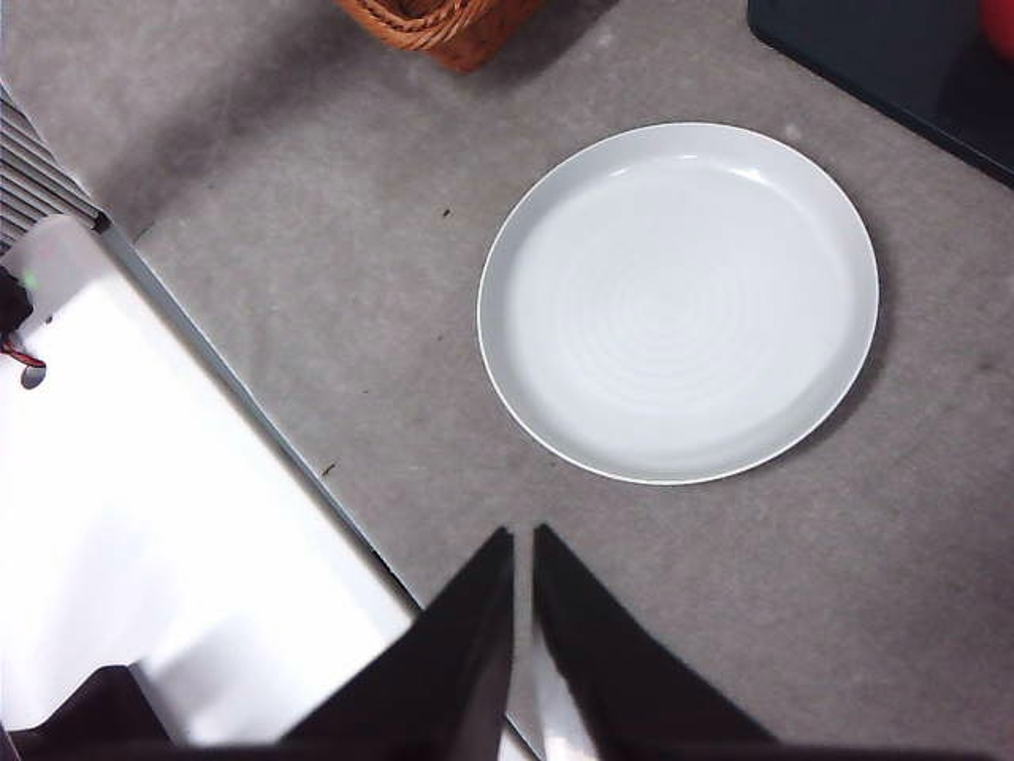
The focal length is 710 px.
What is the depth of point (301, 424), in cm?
39.0
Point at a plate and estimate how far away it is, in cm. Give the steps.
Position in the image: (677, 289)
Edge pixels: (479, 304), (876, 304)
Span in the image = 876 − 479 = 397 px
True span ≈ 18.4 cm
Distance from the camera = focal length × true span ÷ span in the image = 710 × 18.4 ÷ 397 = 32.9 cm
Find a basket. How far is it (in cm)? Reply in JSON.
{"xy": [460, 32], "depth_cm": 37.7}
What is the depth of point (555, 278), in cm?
37.2
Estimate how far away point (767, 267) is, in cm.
34.3
